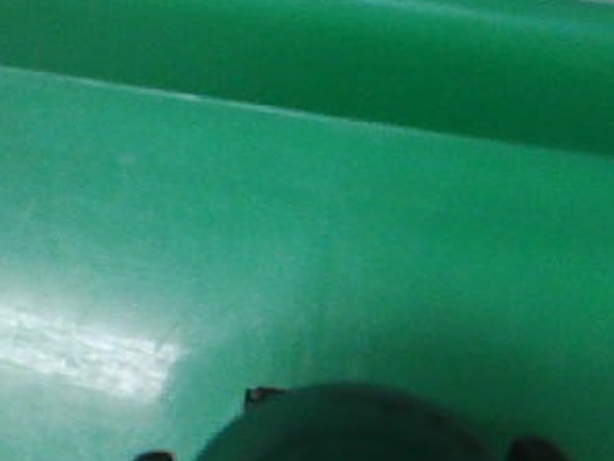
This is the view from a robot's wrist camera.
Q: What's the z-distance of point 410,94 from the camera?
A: Estimated at 7.2 inches.
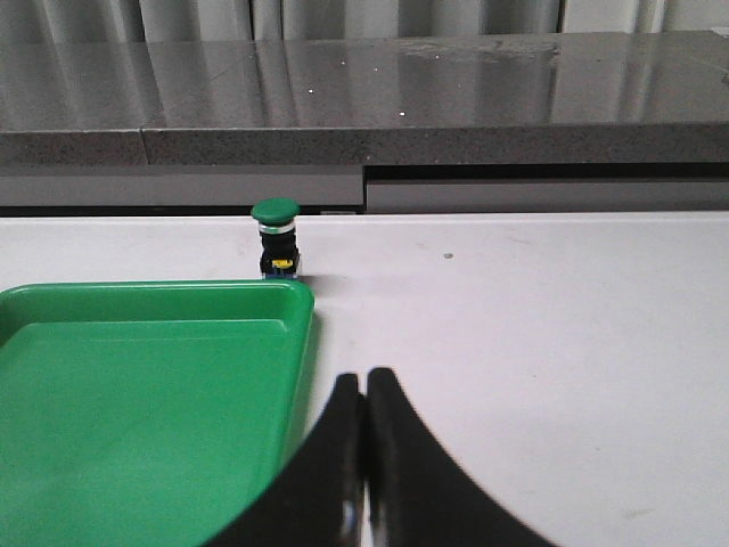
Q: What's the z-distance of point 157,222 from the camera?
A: Estimated at 23.8 inches.
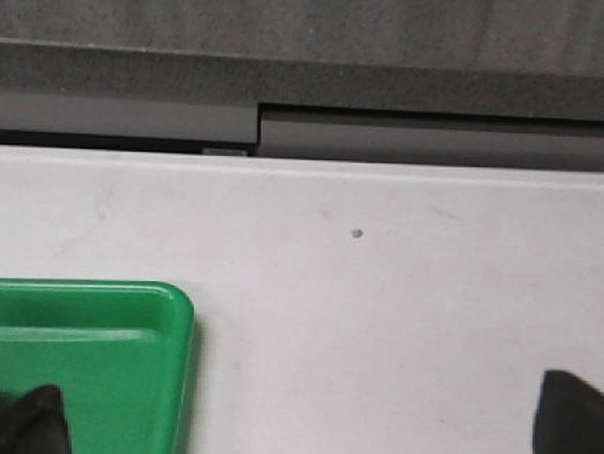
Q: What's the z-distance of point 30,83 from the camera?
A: Estimated at 21.7 inches.
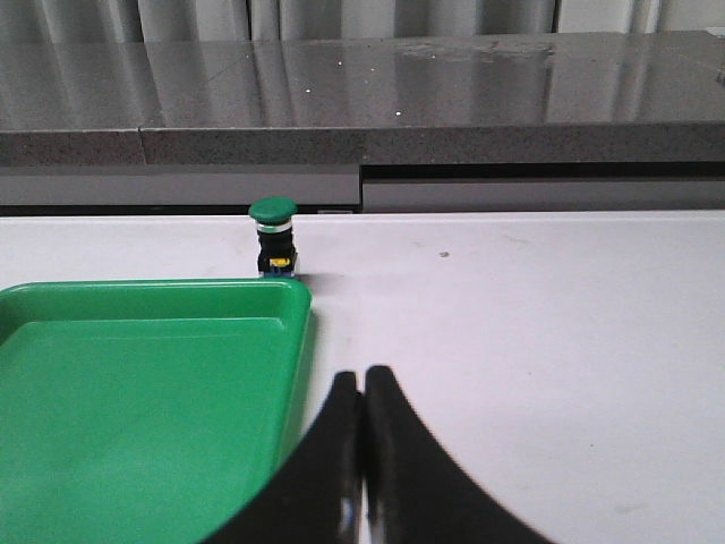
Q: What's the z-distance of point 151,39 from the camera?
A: Estimated at 44.8 inches.
